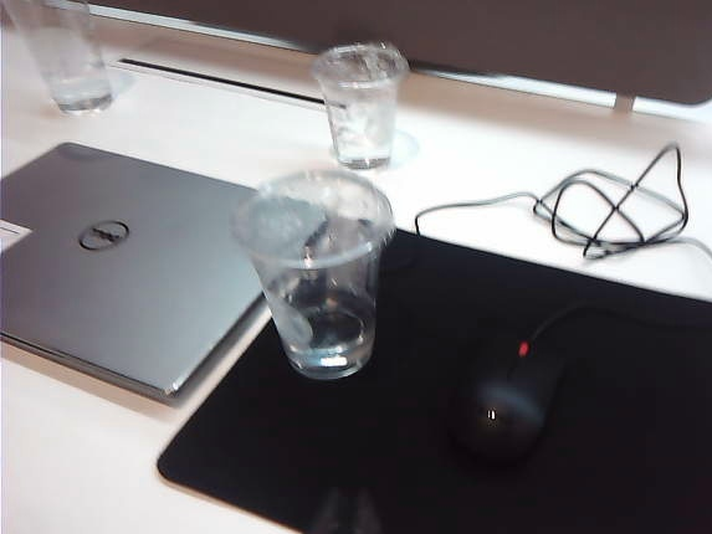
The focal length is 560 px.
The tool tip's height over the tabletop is 229 millimeters.
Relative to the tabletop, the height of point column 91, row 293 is 19 millimeters.
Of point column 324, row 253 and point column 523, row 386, point column 523, row 386 is lower.
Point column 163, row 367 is 18 millimeters above the tabletop.
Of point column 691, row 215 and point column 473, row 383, point column 691, row 215 is lower.
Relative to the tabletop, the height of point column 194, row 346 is 19 millimeters.
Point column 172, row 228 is 19 millimeters above the tabletop.
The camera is 322 millimeters above the tabletop.
